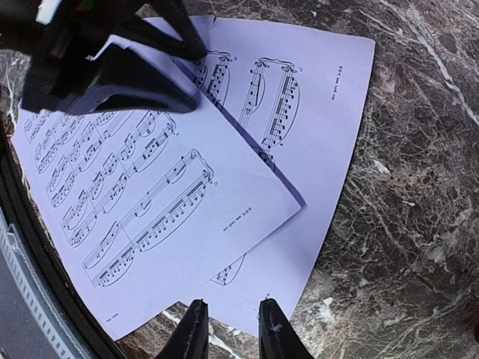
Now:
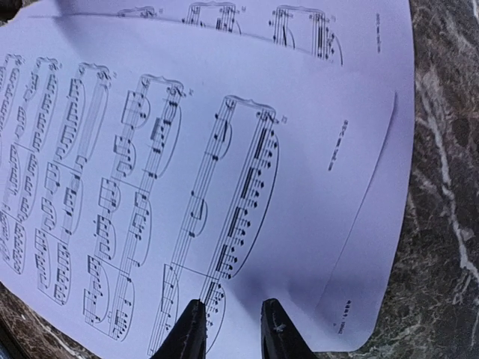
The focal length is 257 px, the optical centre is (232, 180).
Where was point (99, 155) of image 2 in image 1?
hidden
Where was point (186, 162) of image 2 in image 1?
[236, 106]
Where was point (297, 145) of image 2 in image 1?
[311, 82]
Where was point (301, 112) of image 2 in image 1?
[309, 62]
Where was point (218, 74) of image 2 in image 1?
[250, 48]
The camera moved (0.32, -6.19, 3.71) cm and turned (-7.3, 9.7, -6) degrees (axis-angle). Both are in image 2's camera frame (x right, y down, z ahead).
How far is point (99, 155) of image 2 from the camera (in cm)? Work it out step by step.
In image 1: hidden, so can't triangulate
Depth ≈ 12.3 cm
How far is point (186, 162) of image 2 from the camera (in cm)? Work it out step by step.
In image 1: (236, 106)
Lens distortion: small
Without the rotation = (236, 106) rotated by (7.3, -9.7, 6) degrees = (201, 67)
Shift in y = 67 - 162 = -95 px
Pixels from centre = 67 - 180 = -113 px
Depth = (focal length * move down - pixels from centre * move ahead) / shift = (257 * (-6.19) - (-113) * 3.71) / (-95) = (-1590.83 - (-419.23)) / (-95) = -1171.6 / (-95) = 12.3 cm
